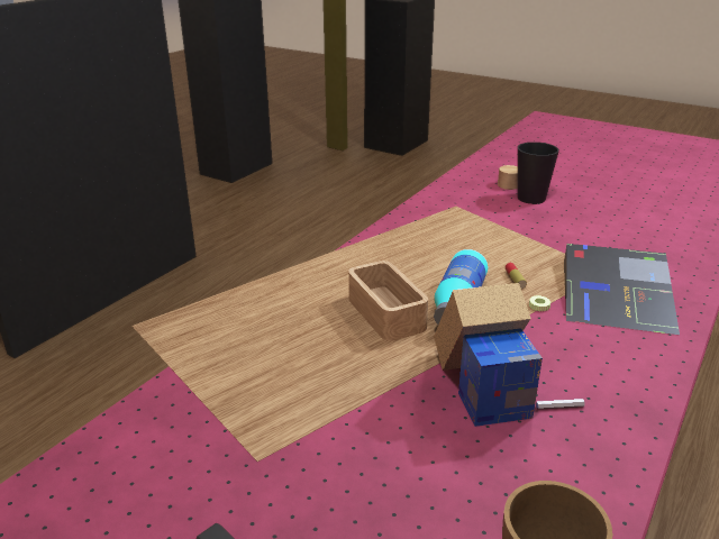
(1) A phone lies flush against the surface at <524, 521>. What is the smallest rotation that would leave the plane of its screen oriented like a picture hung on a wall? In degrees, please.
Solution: Approx. 8 deg.
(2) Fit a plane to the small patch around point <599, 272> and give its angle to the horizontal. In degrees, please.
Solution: Approx. 11 deg.
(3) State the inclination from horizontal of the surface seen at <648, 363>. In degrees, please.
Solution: Approx. 0 deg.
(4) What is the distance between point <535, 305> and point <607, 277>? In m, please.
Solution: Approx. 0.119 meters.
